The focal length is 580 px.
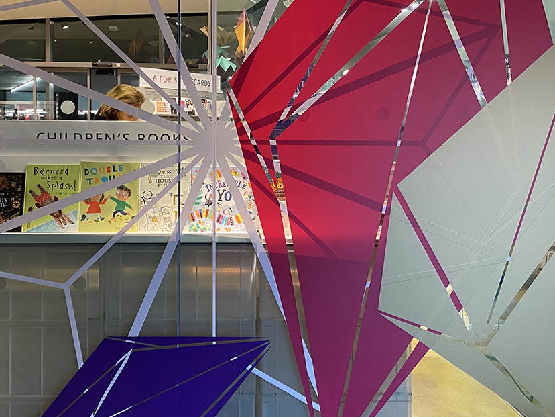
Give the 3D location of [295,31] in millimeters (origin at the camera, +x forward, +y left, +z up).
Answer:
(2013, -61, 616)

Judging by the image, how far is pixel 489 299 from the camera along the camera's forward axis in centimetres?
213

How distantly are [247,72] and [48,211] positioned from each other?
0.86 meters

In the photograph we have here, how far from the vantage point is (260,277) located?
2.09m

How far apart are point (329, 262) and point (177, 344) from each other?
2.05 ft

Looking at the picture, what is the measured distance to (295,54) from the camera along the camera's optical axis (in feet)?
6.61

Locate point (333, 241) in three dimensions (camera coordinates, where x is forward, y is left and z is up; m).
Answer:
(2.06, -0.20, -0.12)

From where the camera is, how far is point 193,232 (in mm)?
2056

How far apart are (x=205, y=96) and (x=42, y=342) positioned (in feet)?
3.49

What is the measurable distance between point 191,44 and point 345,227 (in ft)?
2.76

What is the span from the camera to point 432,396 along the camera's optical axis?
210 centimetres

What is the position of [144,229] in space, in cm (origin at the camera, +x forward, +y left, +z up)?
(204, 48, -8)

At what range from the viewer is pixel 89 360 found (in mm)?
2065

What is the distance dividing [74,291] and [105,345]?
226mm

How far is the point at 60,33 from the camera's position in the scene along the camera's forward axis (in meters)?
1.95

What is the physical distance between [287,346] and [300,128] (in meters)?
0.79

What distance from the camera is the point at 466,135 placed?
81.4 inches

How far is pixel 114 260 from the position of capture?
2.05 metres
